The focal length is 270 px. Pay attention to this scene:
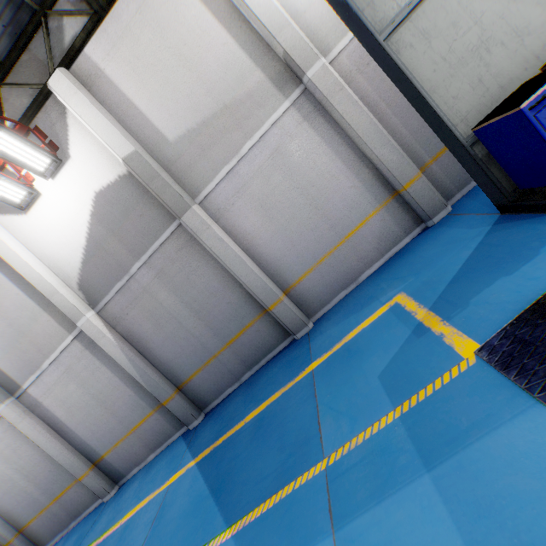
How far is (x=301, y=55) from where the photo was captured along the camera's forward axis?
17.9ft

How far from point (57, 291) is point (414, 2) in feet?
29.4

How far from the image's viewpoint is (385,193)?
6070 millimetres

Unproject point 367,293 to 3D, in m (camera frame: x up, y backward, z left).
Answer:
(-0.43, -5.79, -2.00)

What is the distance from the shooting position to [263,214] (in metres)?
6.36

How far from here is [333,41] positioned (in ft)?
18.2

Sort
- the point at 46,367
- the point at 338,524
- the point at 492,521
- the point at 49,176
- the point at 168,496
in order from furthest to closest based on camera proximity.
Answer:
the point at 46,367 > the point at 49,176 > the point at 168,496 > the point at 338,524 > the point at 492,521

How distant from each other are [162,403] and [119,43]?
338 inches

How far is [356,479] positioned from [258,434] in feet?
7.84

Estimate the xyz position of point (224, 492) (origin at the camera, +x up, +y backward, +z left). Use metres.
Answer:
(-3.28, -4.08, 0.72)

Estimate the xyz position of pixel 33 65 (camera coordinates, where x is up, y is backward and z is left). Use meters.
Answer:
(4.66, -6.12, 5.37)

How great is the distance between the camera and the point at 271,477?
3.57 m

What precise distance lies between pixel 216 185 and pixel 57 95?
154 inches

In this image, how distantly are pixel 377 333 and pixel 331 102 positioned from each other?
4.63 meters

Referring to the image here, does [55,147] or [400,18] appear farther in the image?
[55,147]

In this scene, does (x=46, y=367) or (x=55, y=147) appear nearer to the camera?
(x=55, y=147)

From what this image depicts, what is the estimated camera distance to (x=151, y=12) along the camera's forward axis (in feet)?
18.7

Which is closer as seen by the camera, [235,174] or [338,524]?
[338,524]

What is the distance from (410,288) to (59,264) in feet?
26.8

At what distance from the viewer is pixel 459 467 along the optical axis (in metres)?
2.08

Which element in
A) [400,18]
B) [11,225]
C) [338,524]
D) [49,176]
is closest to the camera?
[338,524]

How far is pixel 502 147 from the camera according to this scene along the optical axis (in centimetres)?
347

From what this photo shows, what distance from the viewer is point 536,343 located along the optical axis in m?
2.32
